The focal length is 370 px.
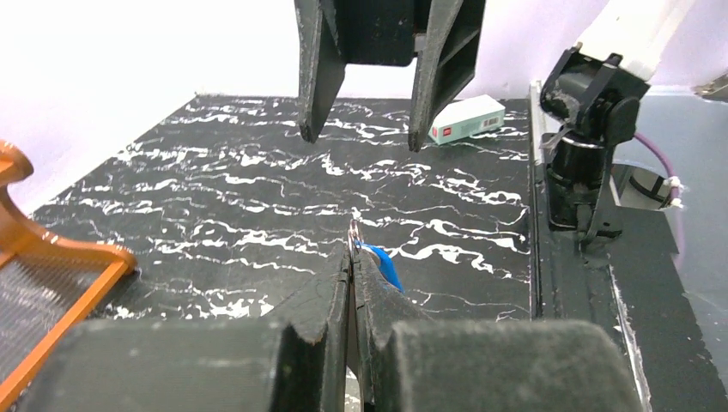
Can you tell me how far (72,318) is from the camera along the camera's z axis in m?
0.363

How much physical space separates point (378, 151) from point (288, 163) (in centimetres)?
14.1

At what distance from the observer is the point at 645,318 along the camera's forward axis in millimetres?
312

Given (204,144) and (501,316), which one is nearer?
(501,316)

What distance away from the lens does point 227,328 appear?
0.108 ft

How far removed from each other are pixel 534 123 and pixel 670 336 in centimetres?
36.6

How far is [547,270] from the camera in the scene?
0.365 metres

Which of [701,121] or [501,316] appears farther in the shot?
[701,121]

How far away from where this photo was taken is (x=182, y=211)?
1.692ft

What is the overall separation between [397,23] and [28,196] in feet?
2.148

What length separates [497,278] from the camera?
0.364 meters

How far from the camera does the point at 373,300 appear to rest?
0.088m

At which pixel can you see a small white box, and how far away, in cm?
(466, 119), 55.4 cm

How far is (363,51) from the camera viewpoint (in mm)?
211

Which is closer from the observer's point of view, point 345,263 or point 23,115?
point 345,263

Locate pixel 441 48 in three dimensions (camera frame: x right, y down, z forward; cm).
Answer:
(3.5, -6.7, 15.4)

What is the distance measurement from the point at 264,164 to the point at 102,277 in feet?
0.881

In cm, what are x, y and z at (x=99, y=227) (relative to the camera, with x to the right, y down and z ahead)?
(-36.0, 2.4, 51.2)
